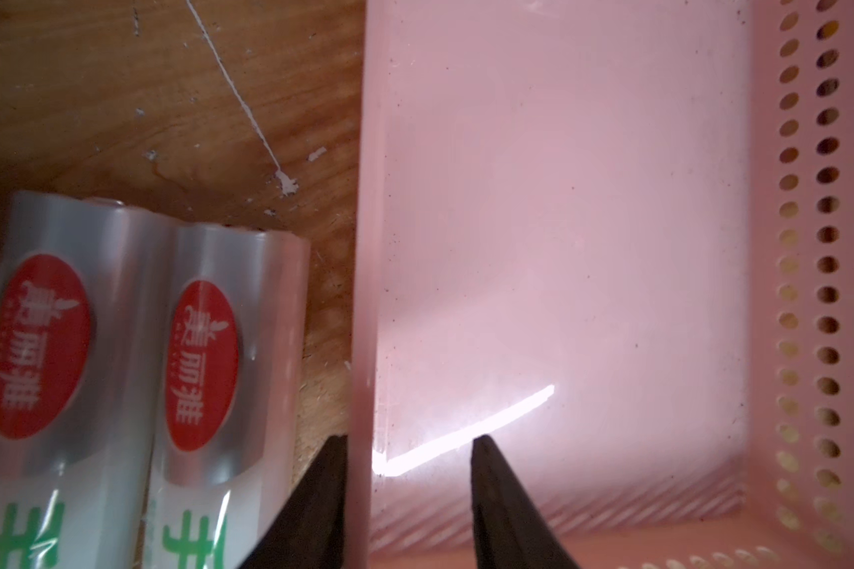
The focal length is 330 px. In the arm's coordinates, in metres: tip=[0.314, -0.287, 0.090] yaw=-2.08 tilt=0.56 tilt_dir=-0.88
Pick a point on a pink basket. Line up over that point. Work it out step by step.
Pink basket: at (797, 281)
Spot straight below the gripper: (371, 381)
Offset right in the picture ≈ 0.229 m
Offset up in the picture ≈ 0.044 m
Picture right, in the arm's axes = (cos(yaw), sin(yaw)) = (cos(-2.08), sin(-2.08)) = (-0.487, -0.873)
Picture up, in the arm's axes = (-sin(yaw), cos(yaw)) = (0.873, -0.487)
Move = offset right × picture right + offset up × picture up = 0.229 × (-0.487, -0.873) + 0.044 × (0.873, -0.487) = (-0.073, -0.221) m
Target = tip + move = (0.314, -0.287) + (-0.073, -0.221) = (0.241, -0.508) m
Distance to move = √((-0.073)² + (-0.221)²) = 0.233 m
Lined up before moving (within 0.02 m)? 0.233 ≥ 0.02, so no
